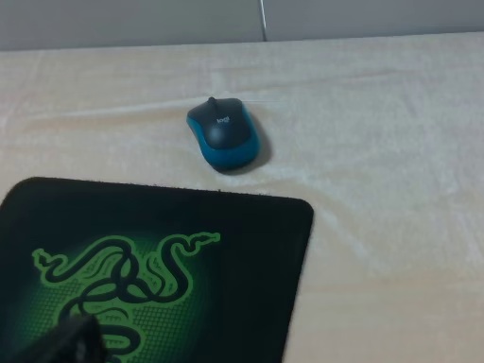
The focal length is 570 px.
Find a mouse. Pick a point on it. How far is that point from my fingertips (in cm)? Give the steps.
Where the fingertips would meet: at (323, 354), depth: about 12.0 cm
Mouse: at (221, 124), depth: about 51.0 cm
Forward = object depth - fingertip depth = 51.0 - 12.0 = 39.0 cm
Right of the fingertips: about -7.6 cm
Down from the fingertips: about -10.6 cm
Distance = sqrt(forward^2 + right^2 + down^2) = sqrt(39.0^2 + (-7.6)^2 + (-10.6)^2) = 41.1 cm
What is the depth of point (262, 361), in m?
0.40
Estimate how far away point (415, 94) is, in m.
0.58
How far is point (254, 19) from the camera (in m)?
0.65
